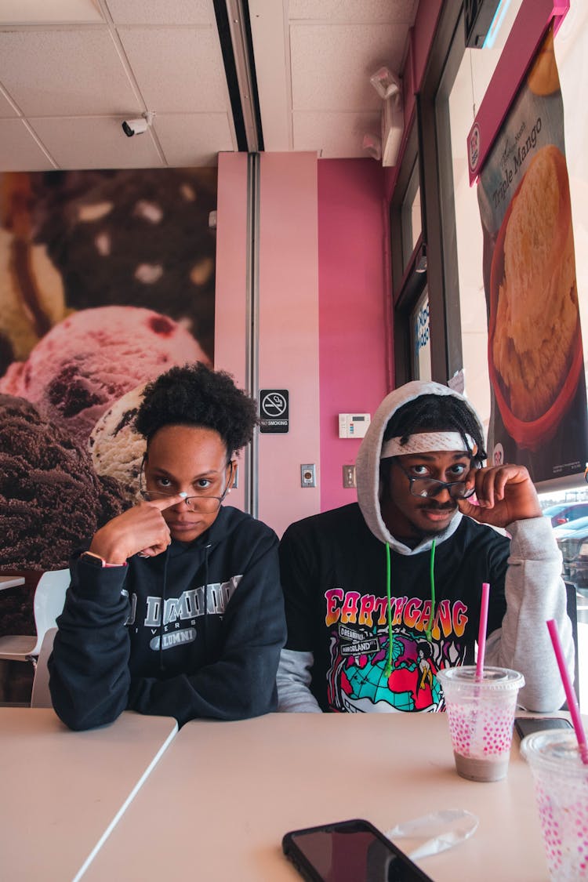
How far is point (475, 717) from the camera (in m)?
0.767
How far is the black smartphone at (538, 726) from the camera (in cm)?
92.8
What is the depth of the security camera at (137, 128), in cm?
334.2
